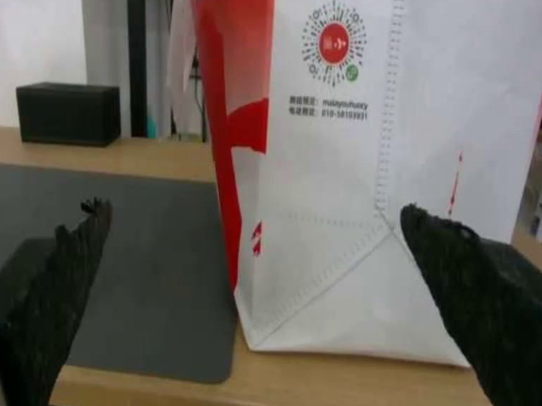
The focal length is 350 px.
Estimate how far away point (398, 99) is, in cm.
24.6
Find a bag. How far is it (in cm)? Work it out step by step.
Location: (375, 85)
Edges: (212, 138), (529, 162)
Apparent size = sqrt((529 - 212)**2 + (162 - 138)**2) = 318 px
True size ~ 24.5 cm
Depth = focal length * true size / apparent size = 350 * 24.5 / 318 = 27.0 cm
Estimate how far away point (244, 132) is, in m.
0.28
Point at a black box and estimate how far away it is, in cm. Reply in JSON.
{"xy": [57, 111], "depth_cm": 78.2}
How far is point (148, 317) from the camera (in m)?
0.34
